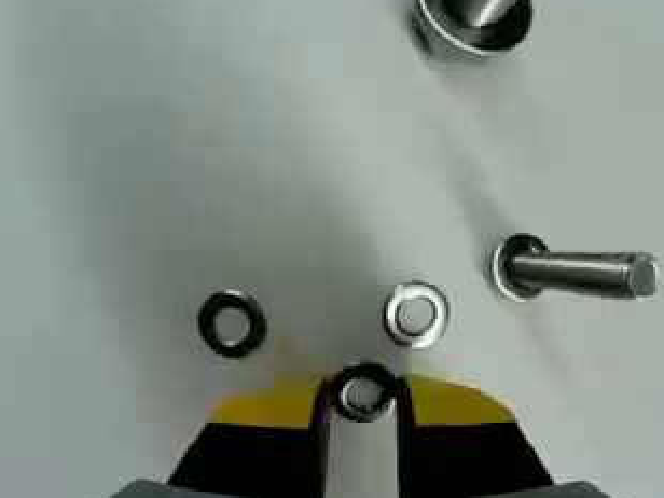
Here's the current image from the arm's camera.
Does the point at 251,305 lie beyond 0.17 metres of the camera? -> No.
How far back from the lens is the point at 212,20? Measure in metres. -> 0.124 metres.
At what distance from the camera does the point at 460,369 appear? Measure in metres. -> 0.130 metres.
How far does the point at 111,147 lie from the point of view of this shot? Measure in metres. -> 0.124 metres.
I'd like the distance from the camera to the point at 164,281. Measure in metres. -> 0.126 metres.
Is the point at 220,313 more distant from the camera than 0.054 metres? -> Yes.
